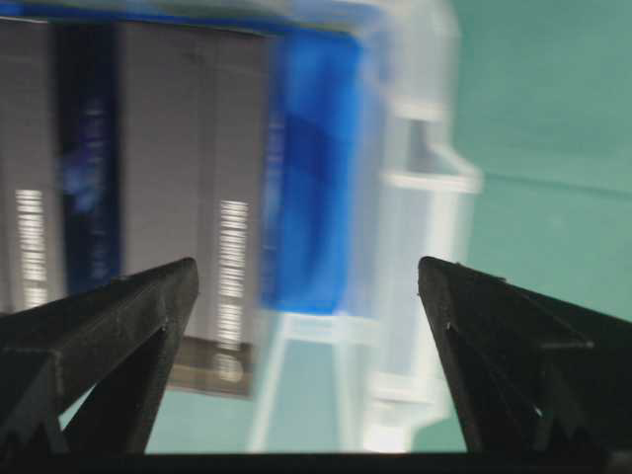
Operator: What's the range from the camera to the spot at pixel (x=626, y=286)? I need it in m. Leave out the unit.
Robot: 0.362
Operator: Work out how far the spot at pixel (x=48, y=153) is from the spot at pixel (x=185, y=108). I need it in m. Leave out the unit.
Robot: 0.056
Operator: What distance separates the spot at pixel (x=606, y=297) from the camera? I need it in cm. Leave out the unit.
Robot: 36.4
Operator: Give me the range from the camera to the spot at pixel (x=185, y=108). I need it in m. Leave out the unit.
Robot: 0.226
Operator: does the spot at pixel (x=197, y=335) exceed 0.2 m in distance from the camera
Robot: Yep.
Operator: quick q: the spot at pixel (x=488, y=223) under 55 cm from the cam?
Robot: Yep.
